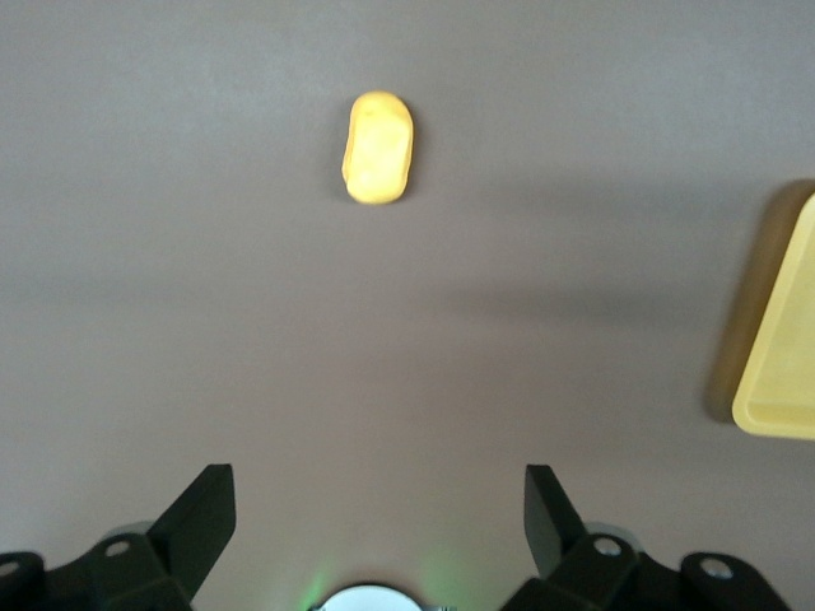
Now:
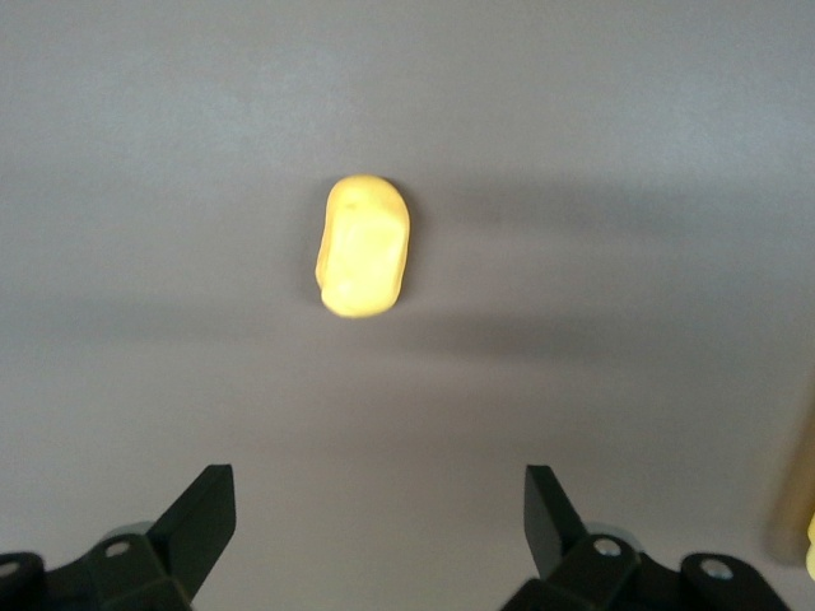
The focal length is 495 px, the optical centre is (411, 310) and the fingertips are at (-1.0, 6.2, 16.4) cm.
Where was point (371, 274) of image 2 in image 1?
[384, 166]
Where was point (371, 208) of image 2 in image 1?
[384, 114]
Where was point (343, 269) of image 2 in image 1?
[363, 162]
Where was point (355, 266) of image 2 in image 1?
[373, 160]
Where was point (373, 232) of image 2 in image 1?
[386, 133]
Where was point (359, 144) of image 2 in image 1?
[375, 69]
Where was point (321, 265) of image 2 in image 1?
[346, 161]
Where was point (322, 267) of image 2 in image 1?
[347, 162]
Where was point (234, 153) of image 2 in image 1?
[279, 78]
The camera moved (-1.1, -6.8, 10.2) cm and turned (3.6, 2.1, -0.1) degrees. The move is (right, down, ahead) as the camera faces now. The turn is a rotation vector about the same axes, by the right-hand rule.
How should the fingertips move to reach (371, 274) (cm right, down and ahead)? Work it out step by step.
Same point in image 1: (384, 166)
Lens distortion: small
Without the rotation = (384, 166) rotated by (-3.6, -2.1, 0.1) degrees = (367, 199)
Parallax in y = 199 - 274 = -75 px
Pixels from centre = 199 - 310 = -111 px
Depth = (focal length · move down - pixels from centre · move ahead) / parallax = (495 · (-6.8) - (-111) · 10.2) / (-75) = (-3366 - (-1132.2)) / (-75) = -2233.8 / (-75) = 29.8 cm
Right of the camera = (x - centre x) · depth / focal length = (371 - 411) · 29.8 / 495 = -2.4 cm
Down from the camera = (y - centre y) · depth / focal length = (274 - 310) · 29.8 / 495 = -2.2 cm
From the fingertips = (right, down, depth) - fingertips = (-2.4, -2.2, 29.8) - (-1.0, 6.2, 16.4) = (-1.4, -8.4, 13.4) cm
Is that point where the fingertips would close? no
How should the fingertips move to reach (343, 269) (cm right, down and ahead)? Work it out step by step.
Same point in image 1: (363, 162)
Lens distortion: small
Without the rotation = (363, 162) rotated by (-3.6, -2.1, 0.1) degrees = (346, 195)
Parallax in y = 195 - 269 = -74 px
Pixels from centre = 195 - 310 = -115 px
Depth = (focal length · move down - pixels from centre · move ahead) / parallax = (495 · (-6.8) - (-115) · 10.2) / (-74) = (-3366 - (-1173)) / (-74) = -2193 / (-74) = 29.6 cm
Right of the camera = (x - centre x) · depth / focal length = (343 - 411) · 29.6 / 495 = -4.1 cm
Down from the camera = (y - centre y) · depth / focal length = (269 - 310) · 29.6 / 495 = -2.5 cm
From the fingertips = (right, down, depth) - fingertips = (-4.1, -2.5, 29.6) - (-1.0, 6.2, 16.4) = (-3.1, -8.7, 13.2) cm
Is that point where the fingertips would close? no
